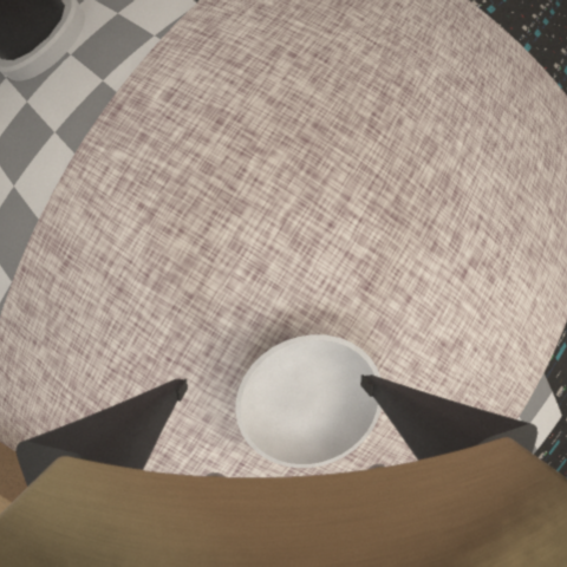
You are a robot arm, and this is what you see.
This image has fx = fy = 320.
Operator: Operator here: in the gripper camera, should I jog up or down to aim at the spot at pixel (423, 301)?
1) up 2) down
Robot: 1
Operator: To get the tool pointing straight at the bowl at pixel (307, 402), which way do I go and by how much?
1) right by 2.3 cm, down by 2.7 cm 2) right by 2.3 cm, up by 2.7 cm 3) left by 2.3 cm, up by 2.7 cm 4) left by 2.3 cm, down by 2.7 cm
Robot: 1
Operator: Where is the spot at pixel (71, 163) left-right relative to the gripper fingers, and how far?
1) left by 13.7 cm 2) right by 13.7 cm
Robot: 1
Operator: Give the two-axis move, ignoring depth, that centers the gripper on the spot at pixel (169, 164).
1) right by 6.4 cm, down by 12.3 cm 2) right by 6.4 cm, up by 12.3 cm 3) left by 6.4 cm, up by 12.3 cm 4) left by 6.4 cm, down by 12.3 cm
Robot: 3
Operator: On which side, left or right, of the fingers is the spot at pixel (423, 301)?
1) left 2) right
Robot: 2
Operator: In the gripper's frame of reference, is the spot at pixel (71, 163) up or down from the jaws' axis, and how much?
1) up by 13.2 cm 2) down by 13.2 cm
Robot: 1
